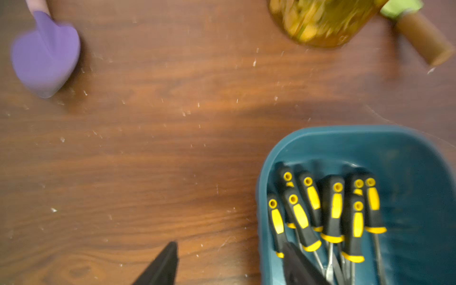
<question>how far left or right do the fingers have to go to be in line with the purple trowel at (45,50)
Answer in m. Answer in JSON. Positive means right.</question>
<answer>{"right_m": -0.211}</answer>
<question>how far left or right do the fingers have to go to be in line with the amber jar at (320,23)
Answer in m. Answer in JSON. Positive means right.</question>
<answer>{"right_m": 0.114}</answer>
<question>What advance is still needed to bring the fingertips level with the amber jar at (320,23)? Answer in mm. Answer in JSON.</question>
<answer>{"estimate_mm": 182}</answer>
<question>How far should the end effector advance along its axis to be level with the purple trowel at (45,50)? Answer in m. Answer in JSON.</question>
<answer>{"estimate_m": 0.155}</answer>
